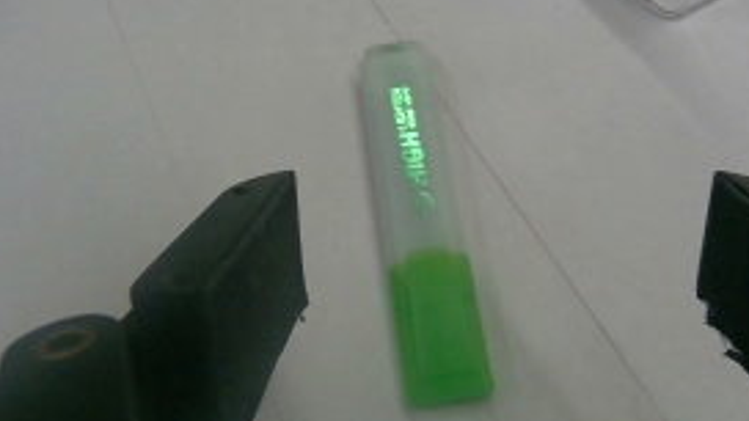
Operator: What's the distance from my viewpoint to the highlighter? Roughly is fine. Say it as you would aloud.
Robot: Eighteen centimetres.
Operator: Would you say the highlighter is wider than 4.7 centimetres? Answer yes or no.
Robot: No.
